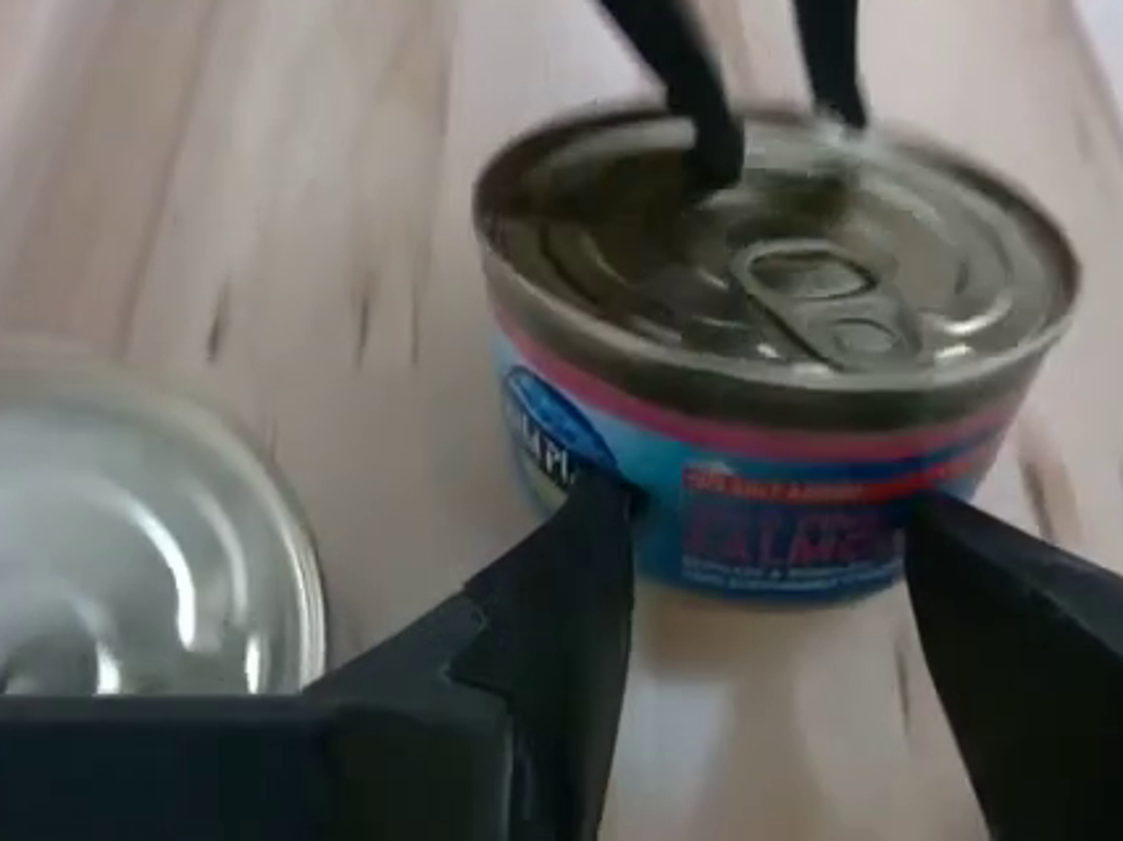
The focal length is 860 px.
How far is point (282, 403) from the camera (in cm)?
15.9
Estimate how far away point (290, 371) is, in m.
0.16
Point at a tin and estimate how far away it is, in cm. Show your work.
Location: (777, 337)
Endpoints: (495, 352), (1039, 361)
Size in pixels = √((1039 − 495)² + (361 − 352)²) = 544 px
Real size ≈ 7.1 cm
Distance from the camera = focal length × real size ÷ size in pixels = 860 × 7.1 ÷ 544 = 11.2 cm
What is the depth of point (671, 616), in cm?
15.0
